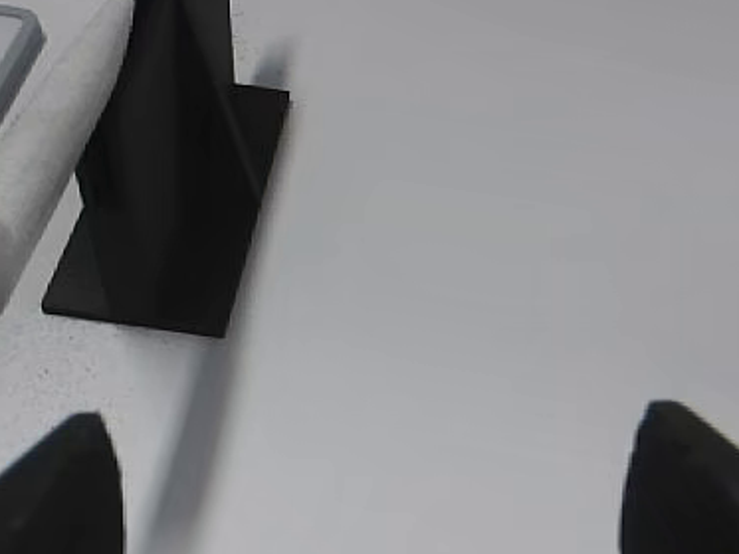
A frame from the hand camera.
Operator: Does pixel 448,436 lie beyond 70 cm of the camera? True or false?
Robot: false
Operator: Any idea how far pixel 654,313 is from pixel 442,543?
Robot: 15.0 cm
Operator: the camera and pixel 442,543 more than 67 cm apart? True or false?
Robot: false
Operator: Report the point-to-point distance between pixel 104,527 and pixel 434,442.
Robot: 28.9 cm
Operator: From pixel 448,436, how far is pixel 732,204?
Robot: 20.0 cm
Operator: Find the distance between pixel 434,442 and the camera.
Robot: 39.1 cm
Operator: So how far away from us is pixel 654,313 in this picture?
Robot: 43.8 cm
